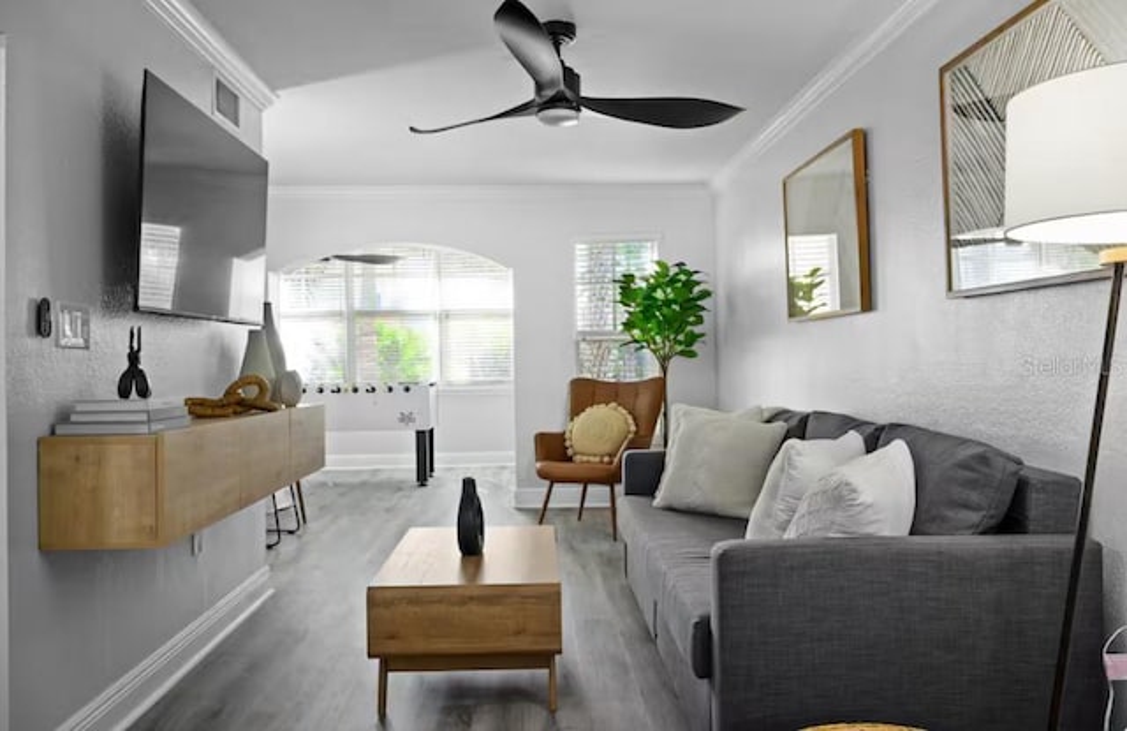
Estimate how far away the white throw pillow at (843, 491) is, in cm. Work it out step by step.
Edge pixels: (790, 520), (913, 520)
Physical size ~ 33.7 cm
Size in the image = 913 - 790 = 123 px
Focal length ~ 850 px
Distance = focal length * physical size / size in the image = 850 * 33.7 / 123 = 232.9 cm
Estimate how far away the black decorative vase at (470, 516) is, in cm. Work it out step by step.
Edge pixels: (470, 476), (470, 556)
Physical size ~ 29.3 cm
Size in the image = 556 - 476 = 80 px
Distance = focal length * physical size / size in the image = 850 * 29.3 / 80 = 311.3 cm
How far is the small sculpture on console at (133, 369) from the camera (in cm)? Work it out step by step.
Edge pixels: (133, 325), (132, 397)
Physical size ~ 23.5 cm
Size in the image = sqrt((133 - 132)**2 + (397 - 325)**2) = 72 px
Distance = focal length * physical size / size in the image = 850 * 23.5 / 72 = 277.4 cm
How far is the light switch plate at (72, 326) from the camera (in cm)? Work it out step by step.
Edge pixels: (72, 304), (72, 349)
Physical size ~ 13.3 cm
Size in the image = 349 - 304 = 45 px
Distance = focal length * physical size / size in the image = 850 * 13.3 / 45 = 251.2 cm
